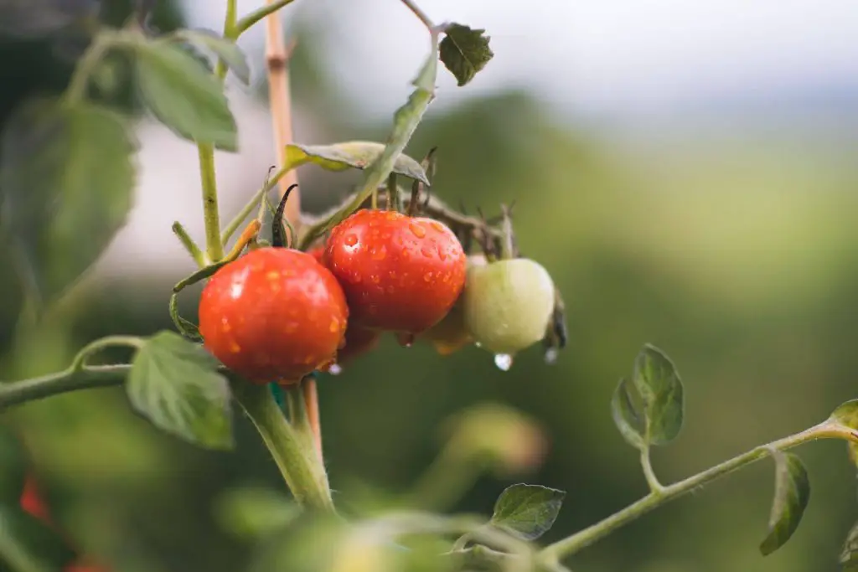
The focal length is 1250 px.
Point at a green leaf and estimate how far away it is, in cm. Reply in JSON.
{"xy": [351, 157], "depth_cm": 33.5}
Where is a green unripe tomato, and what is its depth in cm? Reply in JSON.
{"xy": [508, 304], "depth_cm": 38.6}
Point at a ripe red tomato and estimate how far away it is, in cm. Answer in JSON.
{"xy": [273, 315], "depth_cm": 32.0}
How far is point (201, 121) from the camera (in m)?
0.28
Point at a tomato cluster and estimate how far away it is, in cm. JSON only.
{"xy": [369, 298], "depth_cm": 34.6}
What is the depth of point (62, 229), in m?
0.27
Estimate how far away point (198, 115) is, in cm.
28.3
